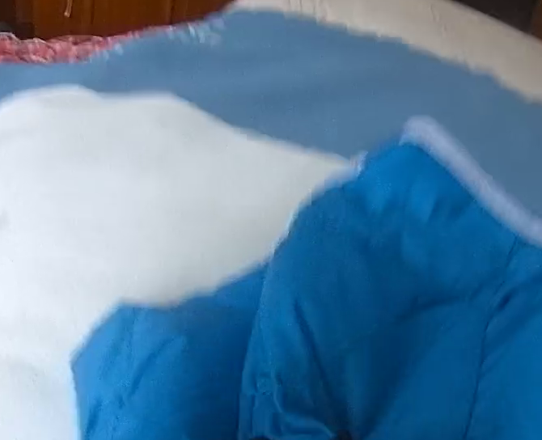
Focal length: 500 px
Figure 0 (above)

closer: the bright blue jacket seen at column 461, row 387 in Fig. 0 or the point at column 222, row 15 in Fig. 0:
the bright blue jacket seen at column 461, row 387 in Fig. 0
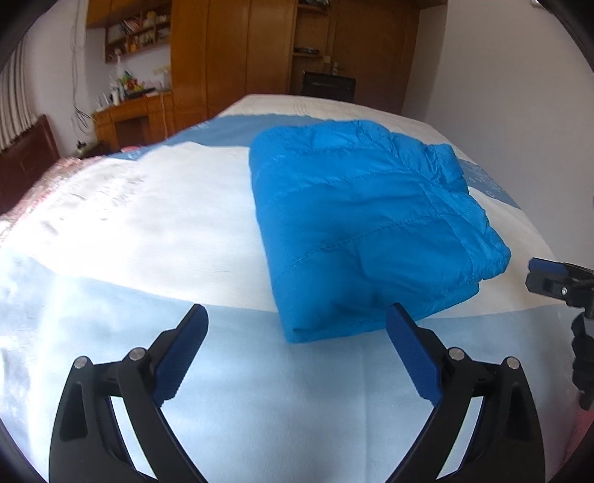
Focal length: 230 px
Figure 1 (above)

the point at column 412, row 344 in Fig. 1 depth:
0.076m
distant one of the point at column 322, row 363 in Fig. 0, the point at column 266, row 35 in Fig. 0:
the point at column 266, row 35 in Fig. 0
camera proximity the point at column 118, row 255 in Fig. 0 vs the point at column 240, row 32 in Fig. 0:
the point at column 118, row 255 in Fig. 0
